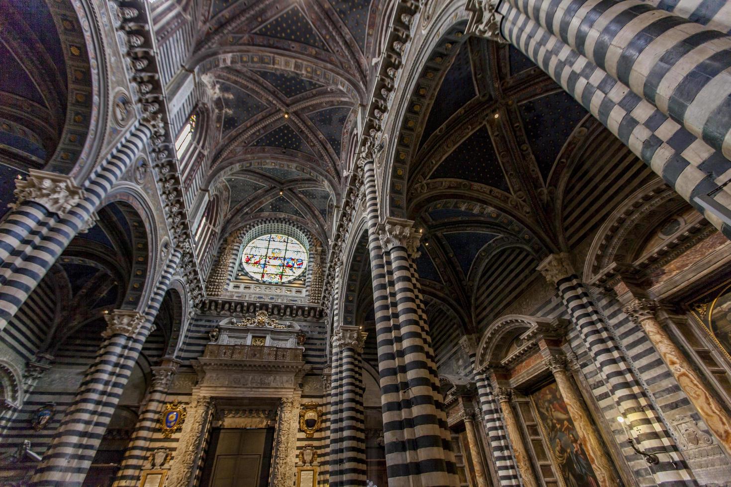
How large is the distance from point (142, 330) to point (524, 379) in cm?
1185

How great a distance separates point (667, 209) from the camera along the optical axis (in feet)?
24.6

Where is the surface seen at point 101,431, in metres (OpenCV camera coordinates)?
(-6.85, 4.87, 8.55)

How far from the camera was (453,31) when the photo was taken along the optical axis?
21.6 ft

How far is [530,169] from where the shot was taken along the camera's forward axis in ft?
33.4

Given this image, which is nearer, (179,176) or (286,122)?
(179,176)

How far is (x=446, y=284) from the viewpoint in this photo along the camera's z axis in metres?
13.5

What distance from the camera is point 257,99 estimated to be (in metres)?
14.6

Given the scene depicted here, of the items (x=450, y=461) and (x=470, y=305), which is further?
(x=470, y=305)

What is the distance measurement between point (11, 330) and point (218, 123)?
10740 mm

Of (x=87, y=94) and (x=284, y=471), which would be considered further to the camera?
(x=284, y=471)

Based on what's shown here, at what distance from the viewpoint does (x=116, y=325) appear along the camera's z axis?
9.51 metres

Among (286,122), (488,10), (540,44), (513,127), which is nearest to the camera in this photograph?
(540,44)

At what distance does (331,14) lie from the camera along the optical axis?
498 inches

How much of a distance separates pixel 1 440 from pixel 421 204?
15.8m

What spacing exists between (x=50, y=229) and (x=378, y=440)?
42.7 feet

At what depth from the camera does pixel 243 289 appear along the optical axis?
16.7 meters

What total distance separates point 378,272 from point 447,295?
273 inches

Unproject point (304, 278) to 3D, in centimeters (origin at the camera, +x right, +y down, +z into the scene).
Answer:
(-338, 193, 1814)

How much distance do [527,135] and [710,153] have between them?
27.2 feet

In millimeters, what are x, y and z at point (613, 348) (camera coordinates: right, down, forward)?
(5740, 2419, 7617)

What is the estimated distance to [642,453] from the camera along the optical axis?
633cm

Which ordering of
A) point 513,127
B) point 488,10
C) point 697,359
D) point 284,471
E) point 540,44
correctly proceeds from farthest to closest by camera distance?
point 284,471
point 513,127
point 697,359
point 488,10
point 540,44
